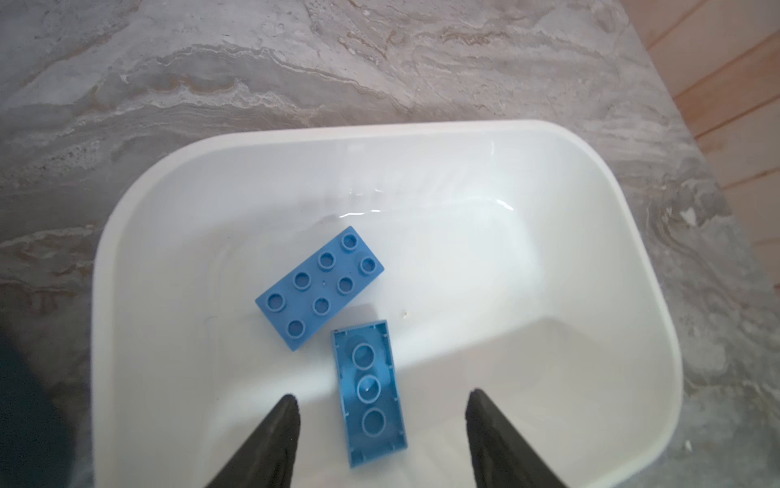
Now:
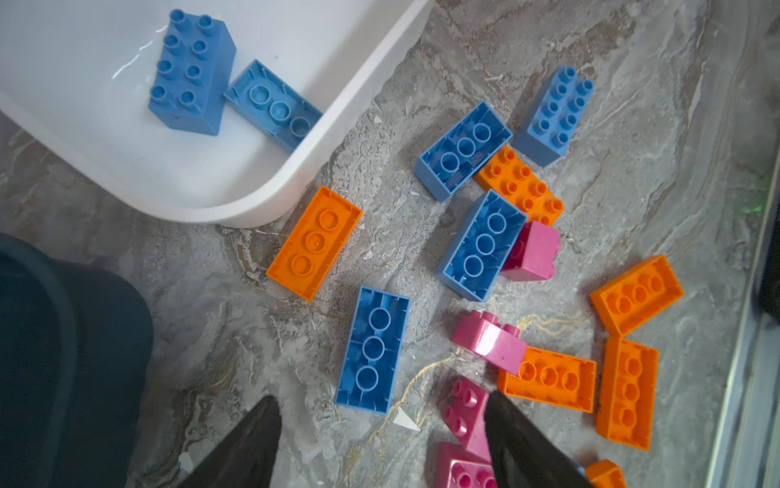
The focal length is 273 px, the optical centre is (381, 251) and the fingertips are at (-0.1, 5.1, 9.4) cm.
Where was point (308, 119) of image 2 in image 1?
[387, 420]
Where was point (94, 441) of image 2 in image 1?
out of view
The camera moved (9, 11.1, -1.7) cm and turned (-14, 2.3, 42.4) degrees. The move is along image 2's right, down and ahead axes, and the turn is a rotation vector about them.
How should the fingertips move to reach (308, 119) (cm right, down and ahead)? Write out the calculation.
Match in image 1: (387, 420)
Lens distortion: small, but non-square pixels can throw off triangulation
Depth ≈ 18.4 cm
Right of the camera ≈ -4.9 cm
Down from the camera ≈ -8.3 cm
Offset = (right, down, depth) - fingertips = (-4.9, -8.3, 18.4) - (-0.1, 5.1, 9.4) = (-4.8, -13.4, 9.0) cm
Between the fingers? no
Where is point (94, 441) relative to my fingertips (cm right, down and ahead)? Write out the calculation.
Match in image 1: out of view, so can't triangulate
Depth ≈ 12.0 cm
Right of the camera ≈ -12.7 cm
Down from the camera ≈ 7.8 cm
Offset = (right, down, depth) - fingertips = (-12.7, 7.8, 12.0) - (-0.1, 5.1, 9.4) = (-12.6, 2.7, 2.6) cm
Between the fingers? no
